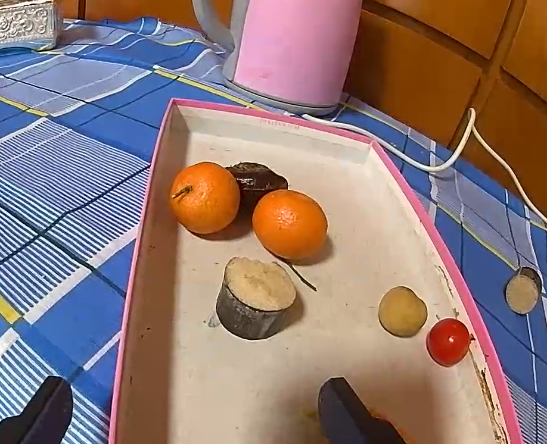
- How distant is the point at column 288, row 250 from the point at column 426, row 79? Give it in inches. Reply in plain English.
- The straight-line distance between the point at column 426, row 79 and the point at column 288, row 250 is 17.0 inches.
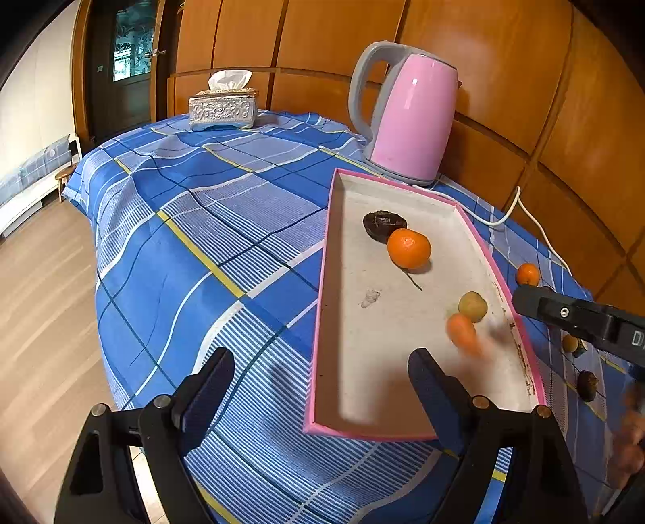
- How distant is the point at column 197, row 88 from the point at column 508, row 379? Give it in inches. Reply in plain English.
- The straight-line distance between the point at column 508, row 379 and the point at column 197, row 88 is 52.3 inches.
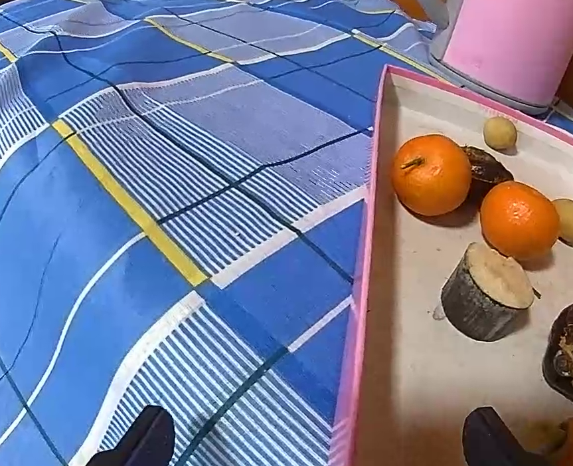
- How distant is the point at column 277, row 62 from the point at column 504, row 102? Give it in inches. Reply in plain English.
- The straight-line distance between the point at column 504, row 102 and the point at column 277, row 62 is 8.3 inches.
